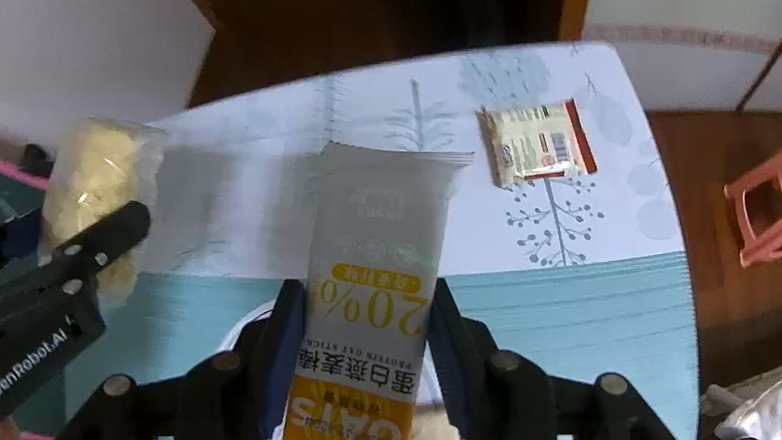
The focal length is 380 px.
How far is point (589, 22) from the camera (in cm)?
65.4
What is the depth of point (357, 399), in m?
0.103
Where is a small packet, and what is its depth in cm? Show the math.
Location: (381, 218)
Edges: (307, 299), (427, 320)
Size in the image = sqrt((427 - 307)**2 + (320 - 299)**2) = 122 px
Real size ~ 3.8 cm
Depth = focal length * real size / size in the image = 380 * 3.8 / 122 = 11.8 cm
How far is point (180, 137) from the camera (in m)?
0.409
